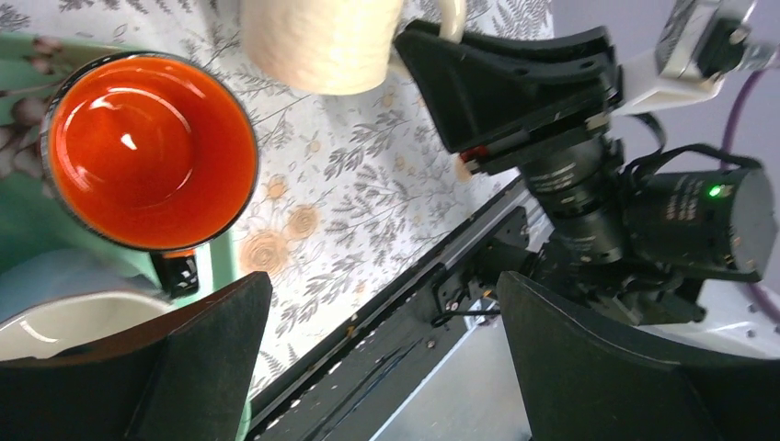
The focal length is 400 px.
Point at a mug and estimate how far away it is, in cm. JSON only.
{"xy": [322, 37], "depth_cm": 21.5}
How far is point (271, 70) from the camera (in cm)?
23.1
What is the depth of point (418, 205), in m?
0.43
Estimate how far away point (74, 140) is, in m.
0.21
